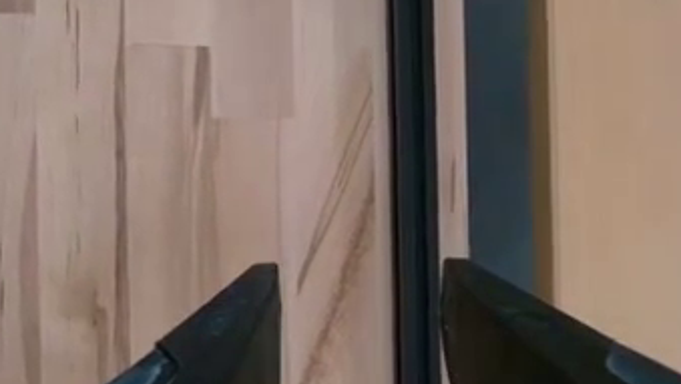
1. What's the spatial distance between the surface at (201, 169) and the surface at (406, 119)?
It comes to 114 mm.
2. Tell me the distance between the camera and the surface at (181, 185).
Its depth is about 332 mm.
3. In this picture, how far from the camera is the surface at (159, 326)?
328 mm or so.
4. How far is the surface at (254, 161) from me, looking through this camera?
Approximately 342 mm.
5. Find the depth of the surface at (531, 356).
The surface at (531, 356) sits about 72 mm away.
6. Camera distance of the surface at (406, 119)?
The depth is 360 mm.
